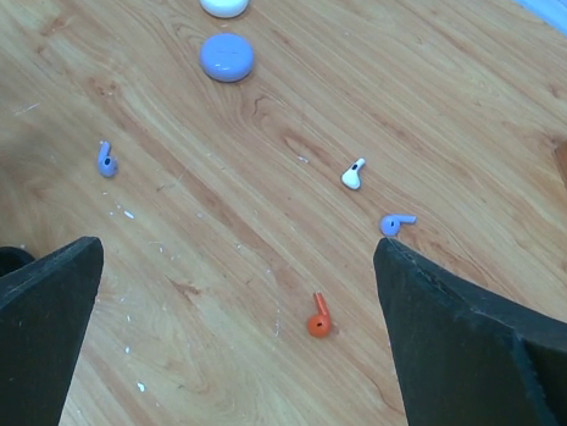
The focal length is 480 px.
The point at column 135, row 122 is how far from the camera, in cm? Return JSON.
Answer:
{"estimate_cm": 39.7}
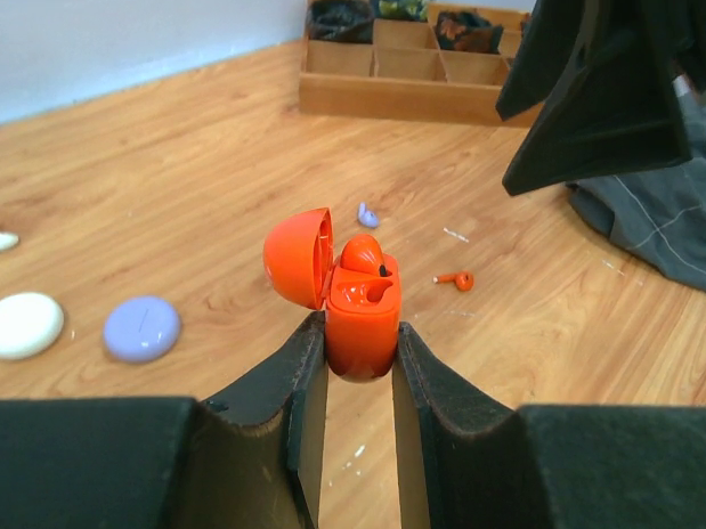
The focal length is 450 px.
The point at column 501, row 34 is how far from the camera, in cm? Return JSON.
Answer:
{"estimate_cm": 56.7}
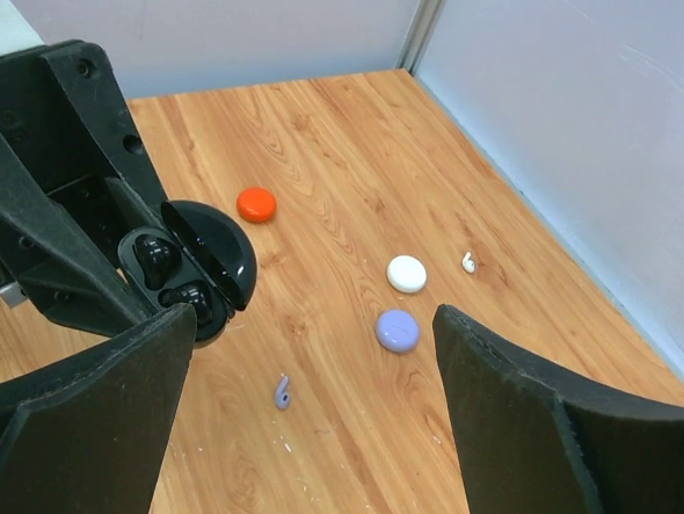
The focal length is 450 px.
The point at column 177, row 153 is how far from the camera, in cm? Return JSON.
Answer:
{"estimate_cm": 59.5}
